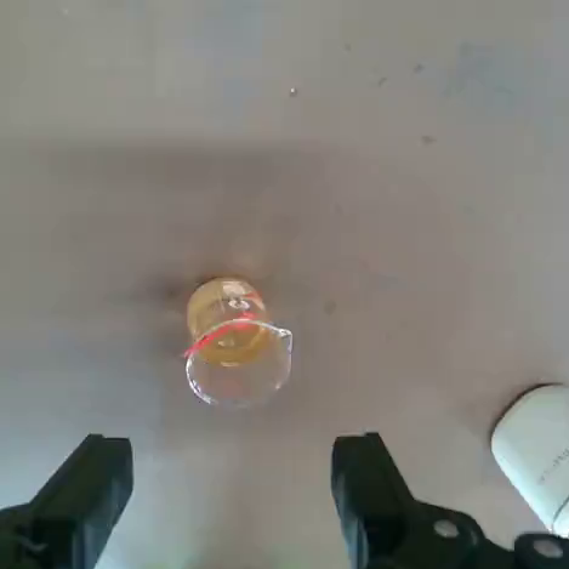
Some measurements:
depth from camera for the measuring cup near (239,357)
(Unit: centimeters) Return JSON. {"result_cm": 40.5}
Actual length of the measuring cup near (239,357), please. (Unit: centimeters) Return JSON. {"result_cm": 10.7}
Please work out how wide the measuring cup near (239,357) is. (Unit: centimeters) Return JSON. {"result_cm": 7.4}
